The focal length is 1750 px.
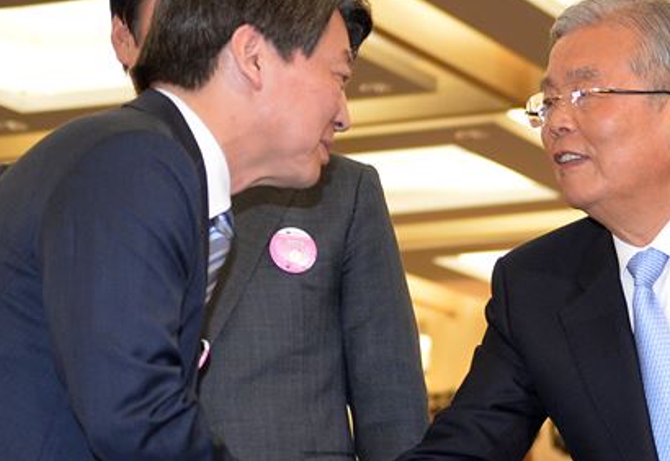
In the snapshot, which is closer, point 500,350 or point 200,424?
point 200,424

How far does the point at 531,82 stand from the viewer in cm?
958

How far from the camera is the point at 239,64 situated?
2299 millimetres

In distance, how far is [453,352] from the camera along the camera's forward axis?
16561 mm

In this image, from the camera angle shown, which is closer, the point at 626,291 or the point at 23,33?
the point at 626,291

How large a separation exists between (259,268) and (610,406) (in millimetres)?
601

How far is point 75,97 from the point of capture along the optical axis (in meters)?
9.55

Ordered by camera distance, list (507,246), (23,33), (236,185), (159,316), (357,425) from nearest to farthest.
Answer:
(159,316), (236,185), (357,425), (23,33), (507,246)

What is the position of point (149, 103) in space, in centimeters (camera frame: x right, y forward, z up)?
(-24, 225, 16)

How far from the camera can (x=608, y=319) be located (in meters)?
2.85

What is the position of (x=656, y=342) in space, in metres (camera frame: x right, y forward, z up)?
(0.52, 2.80, -0.18)

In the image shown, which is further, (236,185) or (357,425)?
(357,425)

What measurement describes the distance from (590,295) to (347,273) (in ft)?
1.35

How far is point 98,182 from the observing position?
2.03 meters

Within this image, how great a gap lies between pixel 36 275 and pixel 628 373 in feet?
3.62

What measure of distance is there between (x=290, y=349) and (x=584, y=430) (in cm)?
51

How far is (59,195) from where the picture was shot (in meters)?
2.04

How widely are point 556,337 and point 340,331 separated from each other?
0.37m

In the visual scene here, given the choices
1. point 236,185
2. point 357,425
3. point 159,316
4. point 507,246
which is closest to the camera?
point 159,316

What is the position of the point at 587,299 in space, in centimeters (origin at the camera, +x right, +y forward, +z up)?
(42, 289, -12)

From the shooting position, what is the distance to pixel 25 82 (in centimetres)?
958

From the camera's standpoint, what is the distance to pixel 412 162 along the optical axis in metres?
11.5

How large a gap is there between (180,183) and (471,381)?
111 centimetres
